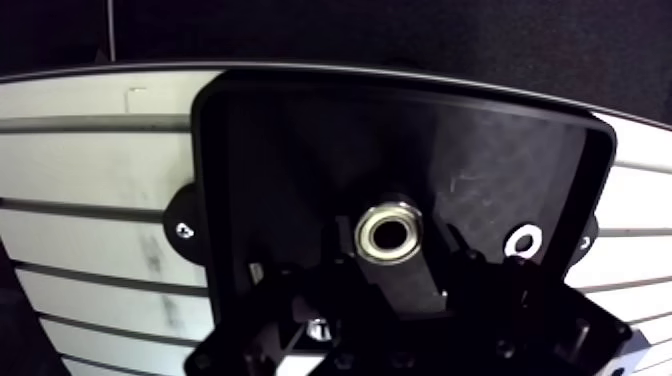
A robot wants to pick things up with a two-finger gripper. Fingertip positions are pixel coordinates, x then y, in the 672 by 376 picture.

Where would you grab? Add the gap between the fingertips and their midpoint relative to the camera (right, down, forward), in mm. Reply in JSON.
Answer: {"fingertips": [[430, 125], [438, 60]], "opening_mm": 28, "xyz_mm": [47, -41, 152]}

